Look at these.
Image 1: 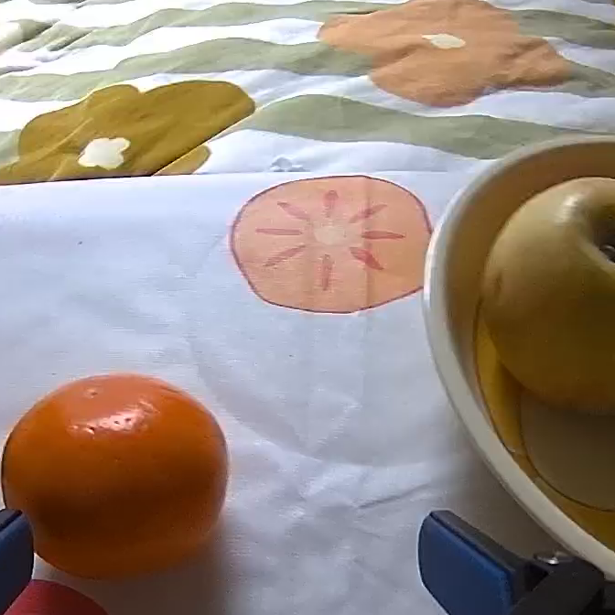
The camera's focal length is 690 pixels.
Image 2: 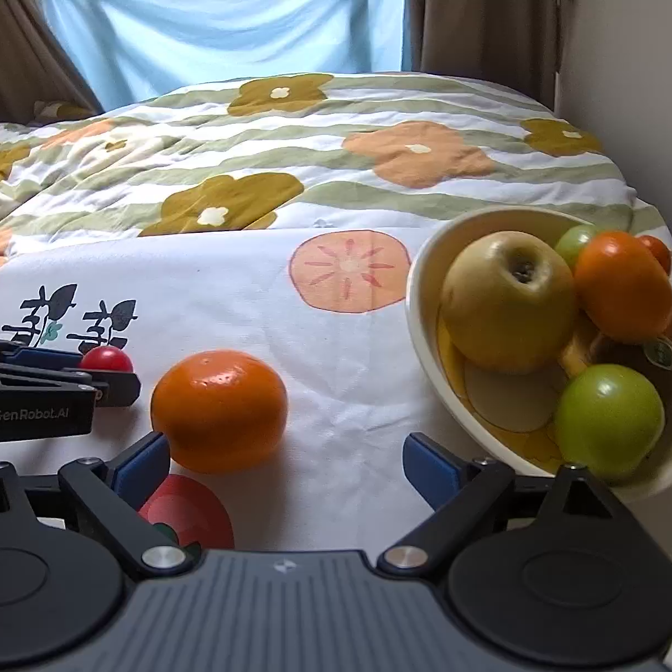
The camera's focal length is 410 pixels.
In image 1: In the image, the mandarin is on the left.
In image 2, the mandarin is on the left.
